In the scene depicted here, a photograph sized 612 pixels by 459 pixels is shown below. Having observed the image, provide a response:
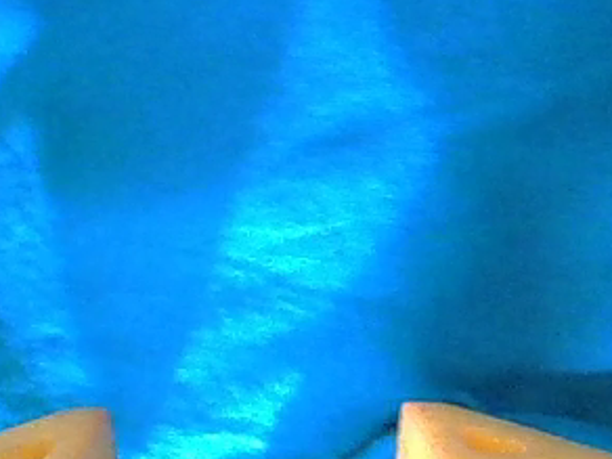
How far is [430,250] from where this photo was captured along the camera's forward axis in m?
0.143

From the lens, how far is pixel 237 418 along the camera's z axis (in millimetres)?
183

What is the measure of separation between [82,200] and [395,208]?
80 mm

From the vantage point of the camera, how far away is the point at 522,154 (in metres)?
0.130

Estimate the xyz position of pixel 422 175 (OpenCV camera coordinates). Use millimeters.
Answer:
(19, -9, 140)

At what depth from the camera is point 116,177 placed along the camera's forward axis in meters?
0.180

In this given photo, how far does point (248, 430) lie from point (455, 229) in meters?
0.072

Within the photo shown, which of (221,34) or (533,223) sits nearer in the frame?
(533,223)

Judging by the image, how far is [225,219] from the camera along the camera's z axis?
6.57 inches

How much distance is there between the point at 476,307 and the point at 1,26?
0.407ft

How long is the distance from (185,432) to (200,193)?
0.060 meters

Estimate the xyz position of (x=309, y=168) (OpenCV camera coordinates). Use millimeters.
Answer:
(0, -11, 151)

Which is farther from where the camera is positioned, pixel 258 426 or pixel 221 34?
pixel 258 426

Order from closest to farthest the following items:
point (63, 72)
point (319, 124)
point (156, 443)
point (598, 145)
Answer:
point (598, 145) → point (319, 124) → point (63, 72) → point (156, 443)

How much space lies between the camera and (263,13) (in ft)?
0.481

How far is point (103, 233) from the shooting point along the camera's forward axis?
0.616ft

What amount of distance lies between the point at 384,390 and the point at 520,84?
0.064 m

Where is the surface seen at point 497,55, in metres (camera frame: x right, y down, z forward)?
(0.030, -0.027, 0.127)

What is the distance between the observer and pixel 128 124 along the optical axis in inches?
6.81

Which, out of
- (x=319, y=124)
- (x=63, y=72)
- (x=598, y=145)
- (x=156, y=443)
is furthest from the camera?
(x=156, y=443)

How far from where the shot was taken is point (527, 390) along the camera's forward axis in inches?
5.61

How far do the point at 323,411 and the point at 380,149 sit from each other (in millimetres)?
57
